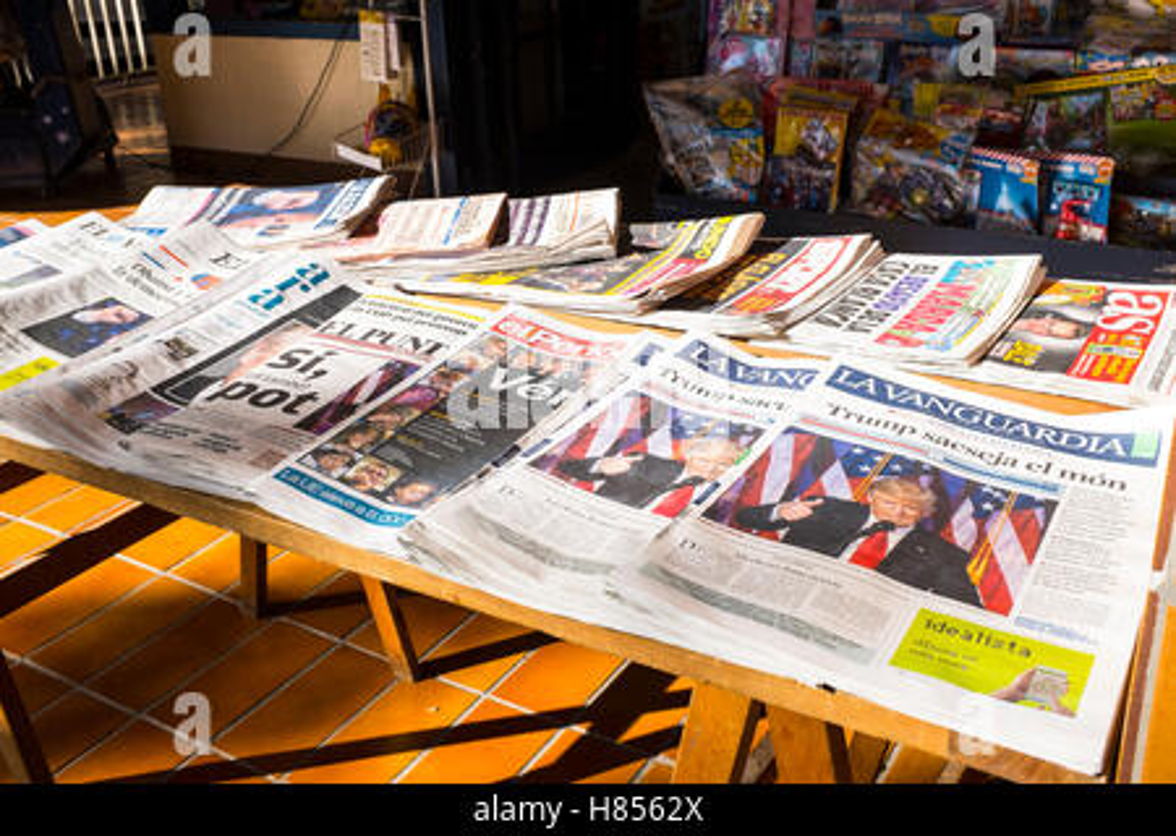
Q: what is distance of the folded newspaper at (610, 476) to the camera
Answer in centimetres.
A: approx. 123.2 centimetres
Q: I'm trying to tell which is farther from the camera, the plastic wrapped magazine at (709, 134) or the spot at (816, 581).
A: the plastic wrapped magazine at (709, 134)
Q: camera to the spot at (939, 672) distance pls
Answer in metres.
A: approx. 1.009 metres
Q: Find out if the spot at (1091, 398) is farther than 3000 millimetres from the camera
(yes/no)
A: no
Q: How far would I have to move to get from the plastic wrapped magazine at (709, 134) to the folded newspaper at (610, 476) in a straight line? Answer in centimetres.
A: approx. 157.9 centimetres
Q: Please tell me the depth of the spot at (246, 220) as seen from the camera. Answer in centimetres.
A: approx. 184.0 centimetres
